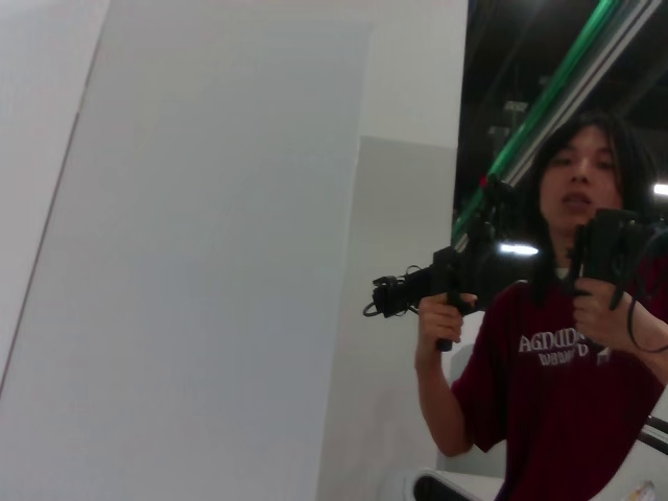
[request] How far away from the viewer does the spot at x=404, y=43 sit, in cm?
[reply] The camera is 194.5 cm from the spot at x=404, y=43.
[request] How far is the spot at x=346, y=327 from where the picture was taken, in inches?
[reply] About 72.9 in from the camera.
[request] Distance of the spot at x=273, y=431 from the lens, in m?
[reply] Approximately 0.767 m.
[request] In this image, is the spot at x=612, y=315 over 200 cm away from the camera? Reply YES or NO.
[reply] NO
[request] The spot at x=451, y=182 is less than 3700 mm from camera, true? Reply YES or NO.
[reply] YES
